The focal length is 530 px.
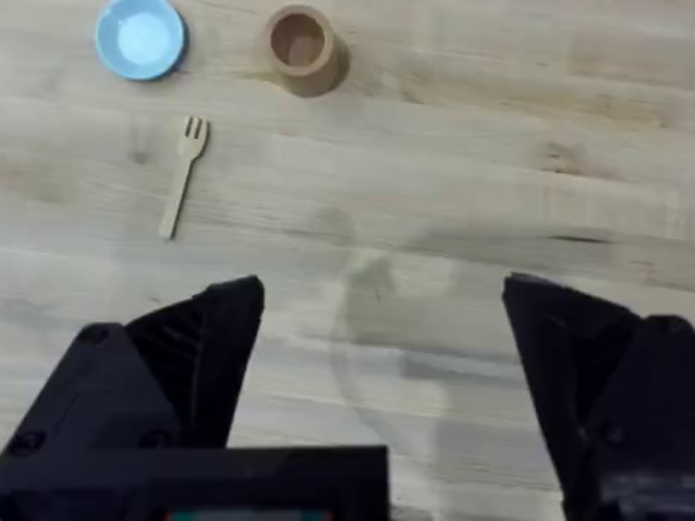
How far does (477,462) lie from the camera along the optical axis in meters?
0.483

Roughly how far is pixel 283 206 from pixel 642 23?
0.370 meters

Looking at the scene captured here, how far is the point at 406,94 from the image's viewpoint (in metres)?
0.481

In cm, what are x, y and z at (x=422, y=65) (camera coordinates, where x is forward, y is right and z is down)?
(48.0, 6.9, -17.9)

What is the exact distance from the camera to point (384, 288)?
0.485 meters

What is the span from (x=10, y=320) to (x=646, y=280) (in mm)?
583

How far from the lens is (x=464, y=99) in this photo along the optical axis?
1.569 feet

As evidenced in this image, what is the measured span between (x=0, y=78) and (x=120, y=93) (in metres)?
0.110

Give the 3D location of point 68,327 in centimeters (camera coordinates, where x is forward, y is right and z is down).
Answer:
(50.2, -25.4, 6.2)

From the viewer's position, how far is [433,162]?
0.481 metres

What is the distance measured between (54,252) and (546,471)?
1.620ft

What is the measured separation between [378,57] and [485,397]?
12.89 inches

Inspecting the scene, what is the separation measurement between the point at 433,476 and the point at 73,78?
0.493 meters

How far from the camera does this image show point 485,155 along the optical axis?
0.478m

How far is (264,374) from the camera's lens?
0.493 meters

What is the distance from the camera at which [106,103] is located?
49.8 centimetres

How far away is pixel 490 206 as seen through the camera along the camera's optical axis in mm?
478

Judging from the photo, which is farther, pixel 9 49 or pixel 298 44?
pixel 9 49

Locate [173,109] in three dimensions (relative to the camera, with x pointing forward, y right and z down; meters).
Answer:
(0.494, -0.159, -0.139)
